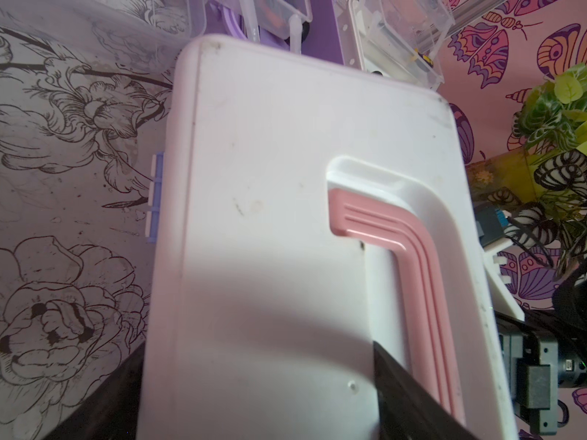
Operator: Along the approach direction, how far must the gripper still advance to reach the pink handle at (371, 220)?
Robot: Around 0.8 in forward.
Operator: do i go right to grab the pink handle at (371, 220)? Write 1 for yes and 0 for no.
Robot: 1
